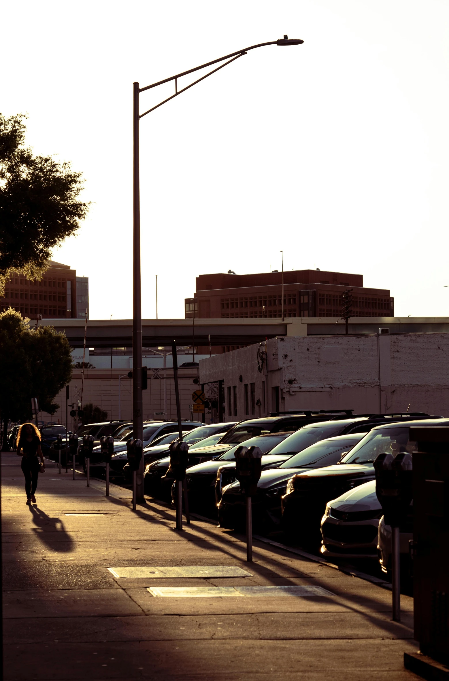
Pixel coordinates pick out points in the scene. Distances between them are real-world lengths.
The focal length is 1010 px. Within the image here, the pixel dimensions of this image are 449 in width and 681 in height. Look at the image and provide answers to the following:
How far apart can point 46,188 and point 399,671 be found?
23766 millimetres

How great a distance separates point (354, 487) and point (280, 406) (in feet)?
108

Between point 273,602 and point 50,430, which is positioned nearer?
point 273,602

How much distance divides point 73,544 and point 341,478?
340cm

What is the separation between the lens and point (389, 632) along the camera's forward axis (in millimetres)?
7316

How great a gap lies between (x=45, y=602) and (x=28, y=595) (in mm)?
417

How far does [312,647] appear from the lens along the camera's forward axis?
266 inches

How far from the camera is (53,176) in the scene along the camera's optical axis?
94.1ft

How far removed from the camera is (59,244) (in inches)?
1141

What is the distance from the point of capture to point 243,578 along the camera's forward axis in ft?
32.3

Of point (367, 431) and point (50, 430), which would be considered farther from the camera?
point (50, 430)

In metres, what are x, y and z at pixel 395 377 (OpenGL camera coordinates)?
(7.31, -1.59, -43.22)

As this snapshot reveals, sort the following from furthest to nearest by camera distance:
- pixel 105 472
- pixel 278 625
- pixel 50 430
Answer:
pixel 50 430, pixel 105 472, pixel 278 625

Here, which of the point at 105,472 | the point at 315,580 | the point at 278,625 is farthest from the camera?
the point at 105,472

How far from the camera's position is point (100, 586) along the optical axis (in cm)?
922

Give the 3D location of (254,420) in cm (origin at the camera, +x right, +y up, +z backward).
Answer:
(61, -161, -2023)

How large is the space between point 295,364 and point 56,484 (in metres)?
19.1

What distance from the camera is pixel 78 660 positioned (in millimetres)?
6316

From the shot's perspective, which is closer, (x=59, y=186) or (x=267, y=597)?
(x=267, y=597)

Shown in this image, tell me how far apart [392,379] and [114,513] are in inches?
1092

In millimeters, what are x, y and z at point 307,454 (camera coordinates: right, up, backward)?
(1188, -1624, -14375)

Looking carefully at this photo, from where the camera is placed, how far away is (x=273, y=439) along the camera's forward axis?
17.3m

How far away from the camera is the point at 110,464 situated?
96.0ft
